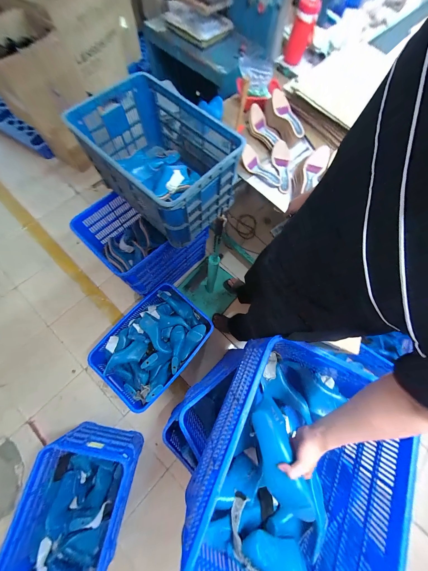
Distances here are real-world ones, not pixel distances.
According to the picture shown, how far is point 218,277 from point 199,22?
151.6cm

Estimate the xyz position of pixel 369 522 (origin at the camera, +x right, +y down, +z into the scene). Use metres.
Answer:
(0.396, 0.605, 0.498)

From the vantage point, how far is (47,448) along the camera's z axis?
925 millimetres

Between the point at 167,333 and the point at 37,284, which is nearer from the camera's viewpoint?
the point at 167,333

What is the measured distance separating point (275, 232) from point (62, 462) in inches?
62.32

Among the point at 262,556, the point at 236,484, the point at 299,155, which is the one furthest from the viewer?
the point at 299,155

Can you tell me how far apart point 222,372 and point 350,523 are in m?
0.553

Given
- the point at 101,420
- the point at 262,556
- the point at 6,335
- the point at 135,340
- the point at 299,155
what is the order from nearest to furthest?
the point at 262,556 < the point at 299,155 < the point at 135,340 < the point at 101,420 < the point at 6,335

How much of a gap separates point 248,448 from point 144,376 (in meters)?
0.640

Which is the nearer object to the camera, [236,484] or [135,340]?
[236,484]

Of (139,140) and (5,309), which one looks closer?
(139,140)

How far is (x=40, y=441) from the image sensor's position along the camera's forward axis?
116.8cm

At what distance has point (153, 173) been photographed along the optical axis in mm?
981

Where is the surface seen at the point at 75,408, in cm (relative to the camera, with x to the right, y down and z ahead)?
(-89.4, 79.3, 126.3)

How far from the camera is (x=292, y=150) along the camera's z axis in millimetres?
971

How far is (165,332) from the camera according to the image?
1196 mm

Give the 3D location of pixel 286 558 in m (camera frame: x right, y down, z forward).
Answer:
(0.195, 0.731, 0.522)

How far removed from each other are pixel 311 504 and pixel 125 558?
4.286 feet

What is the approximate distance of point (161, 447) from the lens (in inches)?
47.84

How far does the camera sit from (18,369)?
1.349m

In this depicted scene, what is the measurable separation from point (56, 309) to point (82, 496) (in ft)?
4.115

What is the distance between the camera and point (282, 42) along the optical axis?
1.139m

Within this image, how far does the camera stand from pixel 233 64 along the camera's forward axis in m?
1.111
